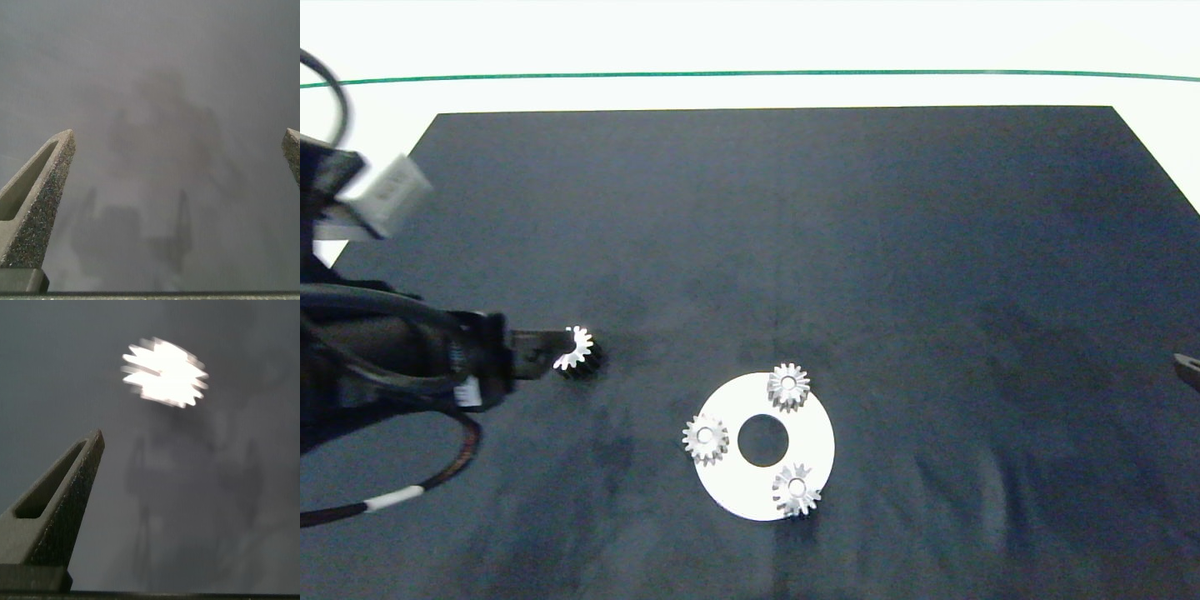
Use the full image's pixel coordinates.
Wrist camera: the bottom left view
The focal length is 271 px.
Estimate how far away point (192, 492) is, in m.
0.27
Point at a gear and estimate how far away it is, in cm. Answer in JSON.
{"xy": [165, 373], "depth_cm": 23.5}
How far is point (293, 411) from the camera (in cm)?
26.4
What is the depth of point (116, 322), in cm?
25.4
